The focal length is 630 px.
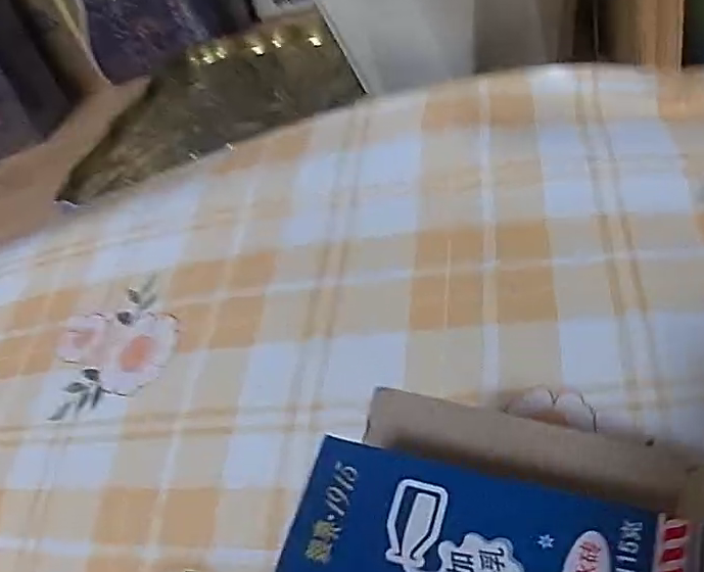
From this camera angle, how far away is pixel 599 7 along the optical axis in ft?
0.958

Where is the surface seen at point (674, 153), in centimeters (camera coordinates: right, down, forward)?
(12.6, -5.8, 22.8)

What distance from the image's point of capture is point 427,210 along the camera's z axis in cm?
24.3

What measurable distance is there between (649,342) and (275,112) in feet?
0.991

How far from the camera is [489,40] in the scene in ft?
0.948

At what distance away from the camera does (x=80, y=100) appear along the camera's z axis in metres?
0.565

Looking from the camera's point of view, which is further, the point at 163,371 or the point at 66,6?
the point at 66,6

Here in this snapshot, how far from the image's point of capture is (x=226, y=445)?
19.5 centimetres

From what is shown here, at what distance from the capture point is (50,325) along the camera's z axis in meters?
0.273

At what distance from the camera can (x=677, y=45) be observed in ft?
0.775

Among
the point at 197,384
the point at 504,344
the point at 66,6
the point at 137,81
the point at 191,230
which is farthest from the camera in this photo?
the point at 137,81

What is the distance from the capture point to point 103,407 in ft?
0.740

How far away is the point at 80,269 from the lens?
295 millimetres

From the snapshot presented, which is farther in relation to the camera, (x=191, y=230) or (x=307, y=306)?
(x=191, y=230)

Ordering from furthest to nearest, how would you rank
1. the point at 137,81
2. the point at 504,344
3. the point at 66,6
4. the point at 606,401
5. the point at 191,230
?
1. the point at 137,81
2. the point at 66,6
3. the point at 191,230
4. the point at 504,344
5. the point at 606,401

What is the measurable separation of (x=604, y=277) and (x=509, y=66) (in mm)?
151

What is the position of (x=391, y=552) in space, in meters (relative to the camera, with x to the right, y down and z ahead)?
(0.006, 0.046, 0.104)

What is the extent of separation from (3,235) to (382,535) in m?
0.430

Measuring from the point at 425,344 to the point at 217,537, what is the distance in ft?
0.291

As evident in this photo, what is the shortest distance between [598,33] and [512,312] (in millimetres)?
197

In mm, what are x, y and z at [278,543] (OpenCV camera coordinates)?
(-23, 71, 167)

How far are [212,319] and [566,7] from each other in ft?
0.758

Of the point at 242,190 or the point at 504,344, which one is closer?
the point at 504,344
